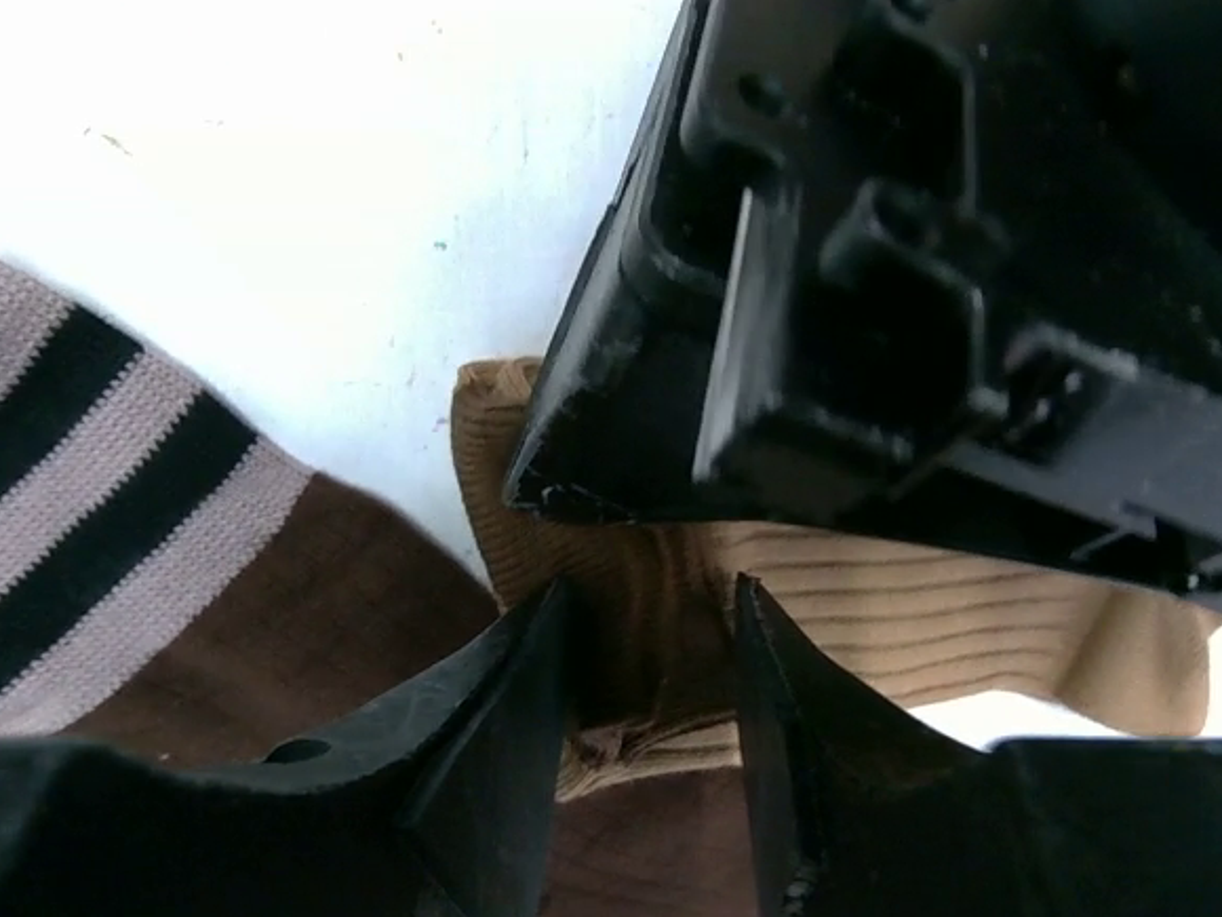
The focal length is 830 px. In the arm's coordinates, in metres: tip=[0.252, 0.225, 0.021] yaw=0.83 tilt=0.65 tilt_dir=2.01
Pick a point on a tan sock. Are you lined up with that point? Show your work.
Tan sock: at (932, 625)
Spot straight below the gripper: (648, 593)
Offset right in the picture ≈ 0.063 m
Offset up in the picture ≈ -0.016 m
Picture right, in the arm's axes = (cos(yaw), sin(yaw)) = (cos(0.83), sin(0.83)) = (0.675, 0.738)
Picture up, in the arm's axes = (-sin(yaw), cos(yaw)) = (-0.738, 0.675)
Move = offset right * picture right + offset up * picture up = 0.063 * (0.675, 0.738) + (-0.016) * (-0.738, 0.675) = (0.054, 0.036) m
Goal = tip + move = (0.252, 0.225) + (0.054, 0.036) = (0.306, 0.261) m
Length of the move = sqrt(0.054^2 + 0.036^2) = 0.065 m
Lined up (within 0.02 m)? 0.065 >= 0.02, so no
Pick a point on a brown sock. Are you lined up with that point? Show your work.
Brown sock: at (203, 599)
Spot straight below the gripper: (648, 593)
Offset right in the picture ≈ -0.073 m
Offset up in the picture ≈ 0.006 m
Picture right, in the arm's axes = (cos(yaw), sin(yaw)) = (cos(0.83), sin(0.83)) = (0.675, 0.738)
Picture up, in the arm's axes = (-sin(yaw), cos(yaw)) = (-0.738, 0.675)
Move = offset right * picture right + offset up * picture up = -0.073 * (0.675, 0.738) + 0.006 * (-0.738, 0.675) = (-0.054, -0.050) m
Goal = tip + move = (0.252, 0.225) + (-0.054, -0.050) = (0.198, 0.175) m
Length of the move = sqrt((-0.054)^2 + (-0.050)^2) = 0.074 m
Lined up (within 0.02 m)? 0.074 >= 0.02, so no
